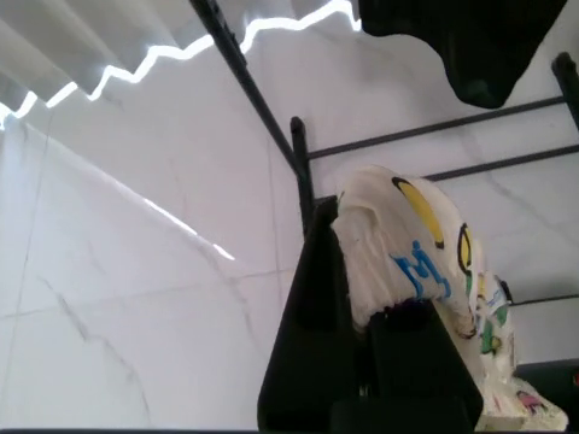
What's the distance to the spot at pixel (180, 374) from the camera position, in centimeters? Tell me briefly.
I'd say 95.1 cm.
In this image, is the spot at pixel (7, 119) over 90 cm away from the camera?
Yes
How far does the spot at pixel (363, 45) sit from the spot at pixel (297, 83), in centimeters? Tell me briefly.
Just about 22.6 cm.
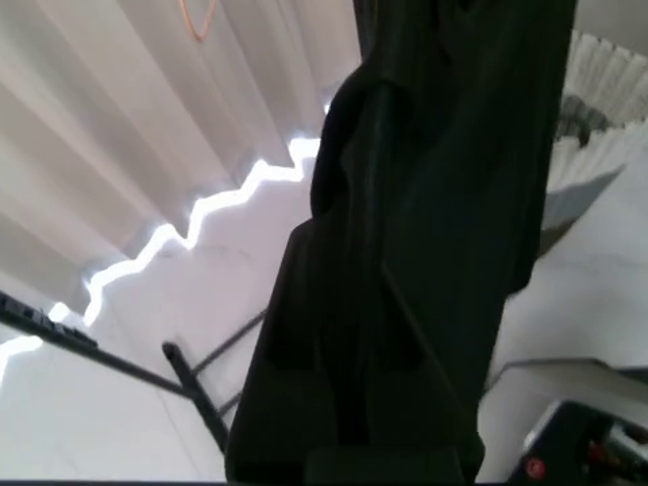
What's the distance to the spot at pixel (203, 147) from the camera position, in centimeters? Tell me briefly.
I'd say 125.2 cm.
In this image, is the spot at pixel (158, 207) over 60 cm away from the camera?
Yes
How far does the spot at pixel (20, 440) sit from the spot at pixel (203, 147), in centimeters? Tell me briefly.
Just about 95.8 cm.
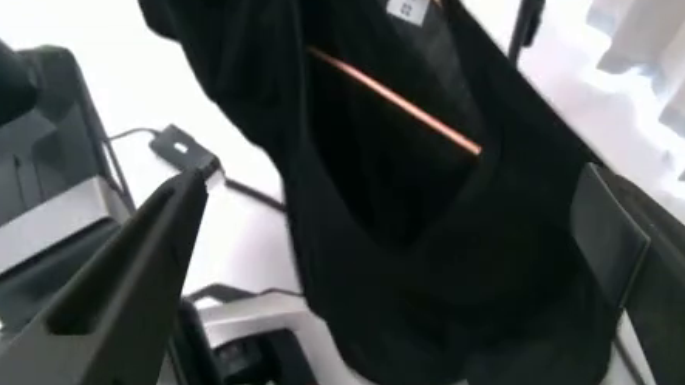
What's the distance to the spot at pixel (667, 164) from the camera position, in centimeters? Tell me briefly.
I'd say 127.2 cm.
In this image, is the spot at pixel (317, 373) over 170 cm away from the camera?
No
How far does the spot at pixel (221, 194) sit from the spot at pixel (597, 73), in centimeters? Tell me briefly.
Just about 112.2 cm.
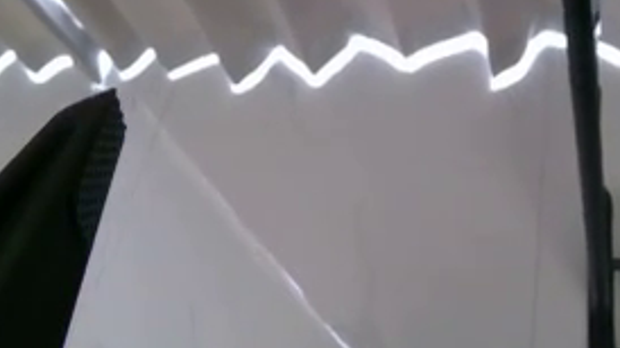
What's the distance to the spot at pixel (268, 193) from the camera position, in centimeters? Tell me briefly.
I'd say 131.4 cm.
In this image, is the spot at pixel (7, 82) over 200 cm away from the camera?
No
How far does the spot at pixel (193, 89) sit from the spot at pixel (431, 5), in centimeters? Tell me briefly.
Just about 51.8 cm.
